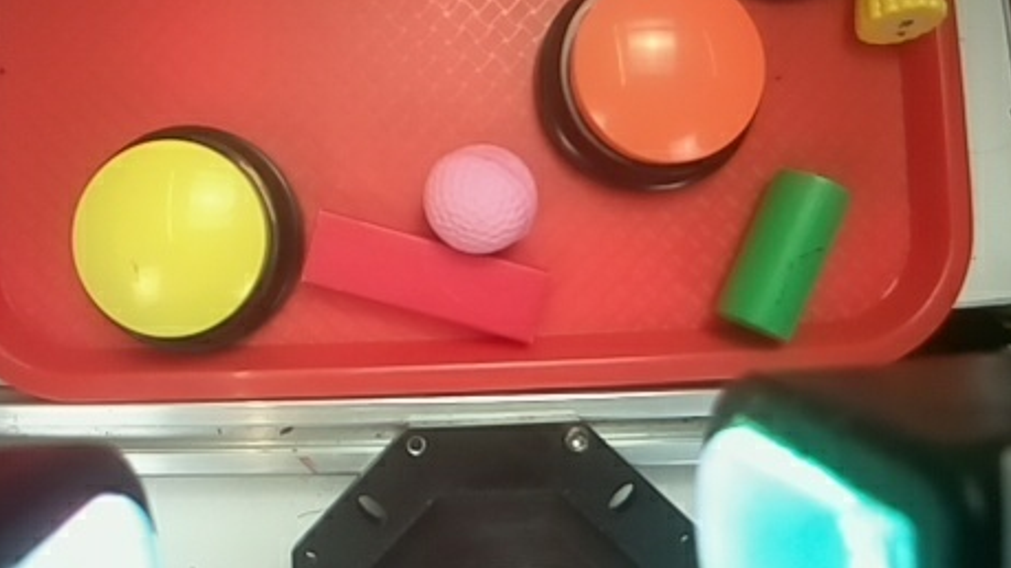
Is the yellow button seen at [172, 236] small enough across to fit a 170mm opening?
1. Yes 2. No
1

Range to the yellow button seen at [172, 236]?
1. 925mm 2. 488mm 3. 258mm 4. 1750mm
3

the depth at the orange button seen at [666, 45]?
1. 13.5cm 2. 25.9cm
2

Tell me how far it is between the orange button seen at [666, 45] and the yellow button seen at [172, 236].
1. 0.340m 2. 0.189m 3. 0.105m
2

